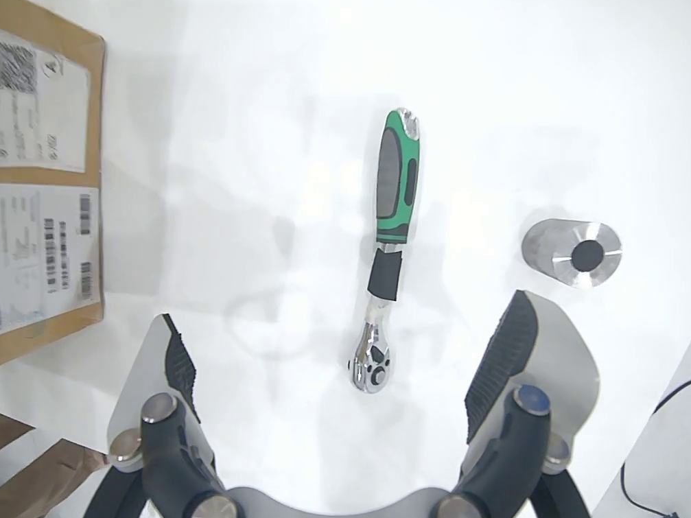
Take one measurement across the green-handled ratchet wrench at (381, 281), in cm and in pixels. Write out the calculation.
True size ≈ 20.7 cm
Edges: (366, 391), (405, 109)
Size in the image = √((405 − 366)² + (391 − 109)²) = 285 px
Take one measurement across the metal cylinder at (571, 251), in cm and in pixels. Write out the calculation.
True size ≈ 3.9 cm
Edges: (568, 284), (574, 220)
Size in the image = √((574 − 568)² + (284 − 220)²) = 64 px
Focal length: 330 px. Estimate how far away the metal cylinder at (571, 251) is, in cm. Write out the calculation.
Distance = focal length × true size ÷ size in the image = 330 × 3.9 ÷ 64 = 20.1 cm
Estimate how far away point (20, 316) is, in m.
0.211
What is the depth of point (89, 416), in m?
0.334
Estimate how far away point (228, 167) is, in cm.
25.4
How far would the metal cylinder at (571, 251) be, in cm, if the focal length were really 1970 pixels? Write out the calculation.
Distance = focal length × true size ÷ size in the image = 1970 × 3.9 ÷ 64 = 120.0 cm
